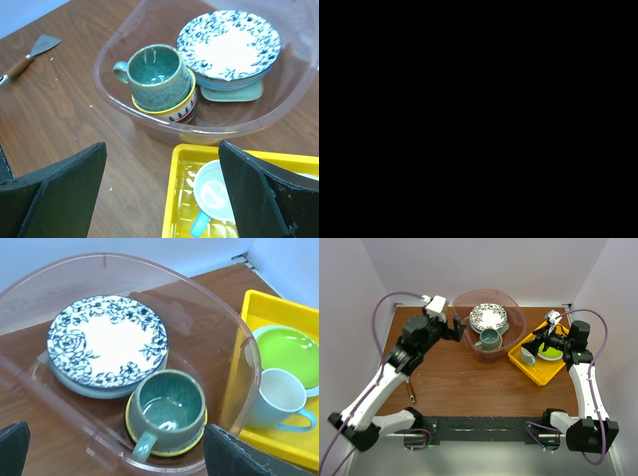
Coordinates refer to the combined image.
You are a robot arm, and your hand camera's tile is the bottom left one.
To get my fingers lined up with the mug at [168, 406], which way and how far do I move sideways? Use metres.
0.066 metres right
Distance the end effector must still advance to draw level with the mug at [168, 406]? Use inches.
approx. 7.5 inches
